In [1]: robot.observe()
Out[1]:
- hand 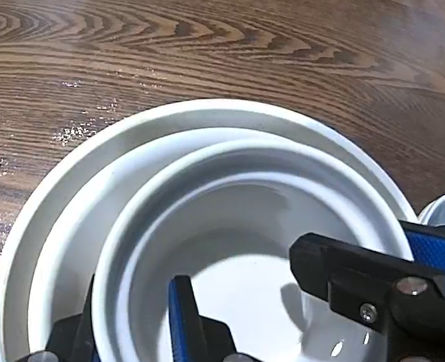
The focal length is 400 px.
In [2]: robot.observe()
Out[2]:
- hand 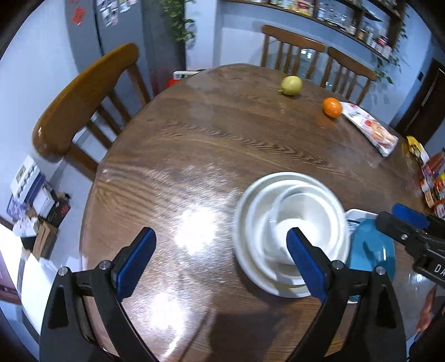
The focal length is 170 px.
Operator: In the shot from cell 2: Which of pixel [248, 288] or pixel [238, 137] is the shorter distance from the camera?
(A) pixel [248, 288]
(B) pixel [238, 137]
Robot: A
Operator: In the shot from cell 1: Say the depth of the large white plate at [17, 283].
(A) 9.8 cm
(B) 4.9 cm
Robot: A
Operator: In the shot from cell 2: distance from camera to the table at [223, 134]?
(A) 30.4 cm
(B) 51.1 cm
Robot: A
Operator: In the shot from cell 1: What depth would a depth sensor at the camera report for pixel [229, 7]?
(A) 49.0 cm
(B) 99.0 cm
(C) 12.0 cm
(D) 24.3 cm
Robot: D
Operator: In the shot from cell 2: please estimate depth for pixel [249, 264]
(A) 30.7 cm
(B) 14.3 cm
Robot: B
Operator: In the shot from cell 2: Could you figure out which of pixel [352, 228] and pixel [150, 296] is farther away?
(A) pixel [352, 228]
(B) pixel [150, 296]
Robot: A
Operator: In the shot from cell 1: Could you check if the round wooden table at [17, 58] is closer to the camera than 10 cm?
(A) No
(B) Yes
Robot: A
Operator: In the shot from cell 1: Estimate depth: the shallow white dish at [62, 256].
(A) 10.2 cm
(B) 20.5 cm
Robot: A
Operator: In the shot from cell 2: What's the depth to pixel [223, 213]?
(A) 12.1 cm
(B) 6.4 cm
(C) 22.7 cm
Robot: C
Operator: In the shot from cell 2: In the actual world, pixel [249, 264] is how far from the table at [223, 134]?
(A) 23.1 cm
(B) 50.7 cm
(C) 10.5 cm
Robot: A
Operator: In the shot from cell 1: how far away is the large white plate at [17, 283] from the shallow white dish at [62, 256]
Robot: 1.6 cm
